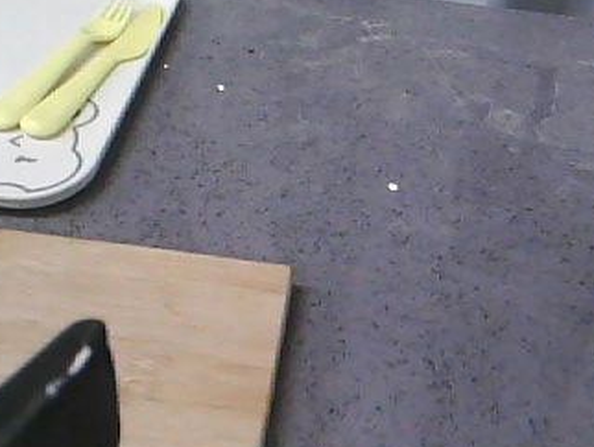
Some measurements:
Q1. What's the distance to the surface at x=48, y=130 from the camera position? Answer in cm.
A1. 51.1

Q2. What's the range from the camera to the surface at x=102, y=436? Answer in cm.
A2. 11.2

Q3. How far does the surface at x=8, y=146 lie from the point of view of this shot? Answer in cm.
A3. 50.4

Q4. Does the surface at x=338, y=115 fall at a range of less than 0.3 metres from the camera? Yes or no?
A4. no

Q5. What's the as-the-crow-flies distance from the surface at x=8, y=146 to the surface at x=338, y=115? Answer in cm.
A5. 19.2

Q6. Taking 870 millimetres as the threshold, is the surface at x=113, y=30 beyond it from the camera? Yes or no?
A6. no

